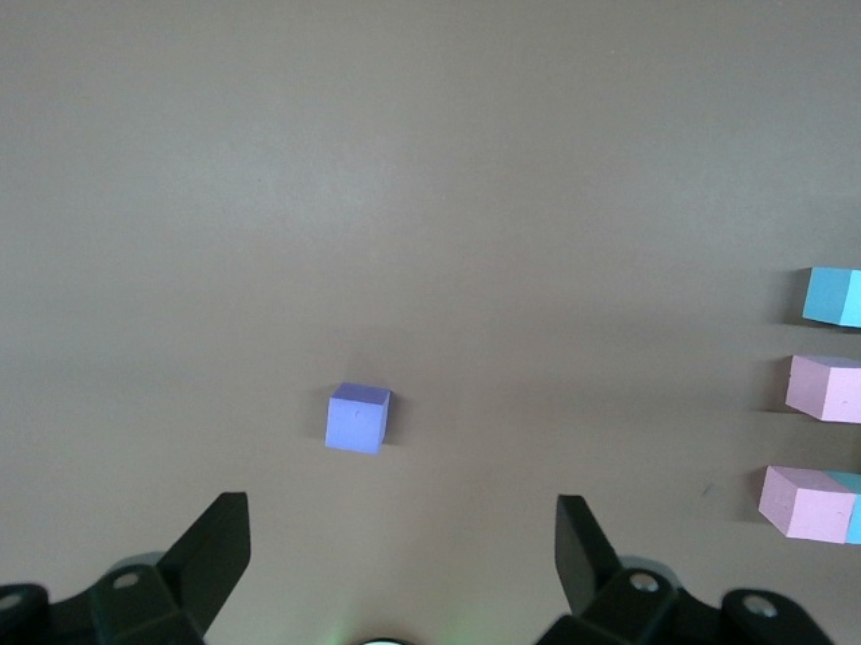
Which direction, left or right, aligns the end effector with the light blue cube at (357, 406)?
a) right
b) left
b
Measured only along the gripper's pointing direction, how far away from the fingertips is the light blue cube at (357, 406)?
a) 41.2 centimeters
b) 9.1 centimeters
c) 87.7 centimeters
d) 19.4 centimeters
a
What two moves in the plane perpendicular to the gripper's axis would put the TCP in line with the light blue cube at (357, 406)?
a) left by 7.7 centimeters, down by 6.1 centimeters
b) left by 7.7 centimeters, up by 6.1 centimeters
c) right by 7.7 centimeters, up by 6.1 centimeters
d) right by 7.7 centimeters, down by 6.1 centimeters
a
